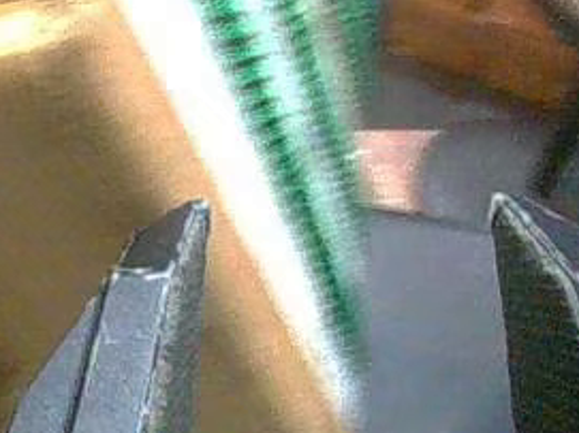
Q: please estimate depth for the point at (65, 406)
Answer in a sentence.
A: From the lens, the point at (65, 406) is about 7.7 centimeters away.
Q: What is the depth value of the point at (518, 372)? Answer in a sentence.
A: From where the picture was taken, the point at (518, 372) is about 10.5 centimeters away.
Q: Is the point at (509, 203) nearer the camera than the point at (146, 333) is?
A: No.
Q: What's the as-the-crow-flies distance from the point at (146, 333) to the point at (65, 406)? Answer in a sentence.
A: The distance separating the point at (146, 333) and the point at (65, 406) is roughly 1.0 centimeters.
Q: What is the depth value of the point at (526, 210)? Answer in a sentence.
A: The estimated depth of the point at (526, 210) from the camera is 10.6 centimeters.
